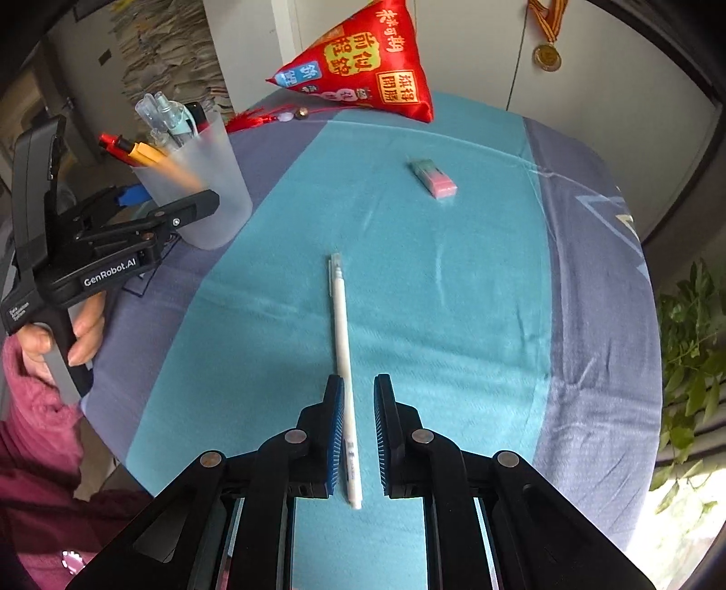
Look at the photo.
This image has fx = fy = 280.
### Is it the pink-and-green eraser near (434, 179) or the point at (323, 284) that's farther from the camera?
the pink-and-green eraser near (434, 179)

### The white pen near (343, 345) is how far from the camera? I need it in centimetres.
Estimated at 16.3 cm.

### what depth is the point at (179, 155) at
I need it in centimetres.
Somewhere near 12.9 cm.

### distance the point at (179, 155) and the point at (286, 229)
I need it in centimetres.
Best guess: 10.4 cm.

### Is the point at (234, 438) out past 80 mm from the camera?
Yep.

